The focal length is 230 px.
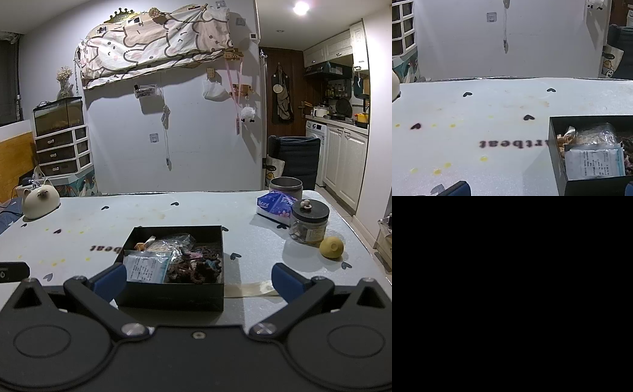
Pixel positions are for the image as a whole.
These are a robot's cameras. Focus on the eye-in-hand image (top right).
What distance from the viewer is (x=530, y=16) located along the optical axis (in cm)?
131.0

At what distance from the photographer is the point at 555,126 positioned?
18.67 inches

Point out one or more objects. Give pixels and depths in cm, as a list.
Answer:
- pale table (492,156): 47.3 cm

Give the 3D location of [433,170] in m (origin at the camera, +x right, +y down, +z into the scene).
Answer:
(-0.164, 0.141, 0.441)

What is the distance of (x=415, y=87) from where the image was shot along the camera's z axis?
31.28 inches

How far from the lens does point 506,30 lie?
1.35m

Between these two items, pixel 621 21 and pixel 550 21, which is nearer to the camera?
pixel 550 21

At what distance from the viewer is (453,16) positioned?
4.315 feet

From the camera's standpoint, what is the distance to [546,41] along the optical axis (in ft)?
4.51

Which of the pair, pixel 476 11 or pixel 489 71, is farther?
pixel 489 71

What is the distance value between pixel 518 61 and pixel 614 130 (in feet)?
3.43

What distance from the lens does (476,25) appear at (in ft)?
4.40

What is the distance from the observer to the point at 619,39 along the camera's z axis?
1.39 m

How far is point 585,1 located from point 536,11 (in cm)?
29.5

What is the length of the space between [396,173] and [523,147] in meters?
0.28

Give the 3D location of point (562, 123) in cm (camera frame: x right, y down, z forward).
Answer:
(10.2, 5.1, 47.3)

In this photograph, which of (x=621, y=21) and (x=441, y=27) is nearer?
(x=441, y=27)

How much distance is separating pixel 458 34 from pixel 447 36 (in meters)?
0.07
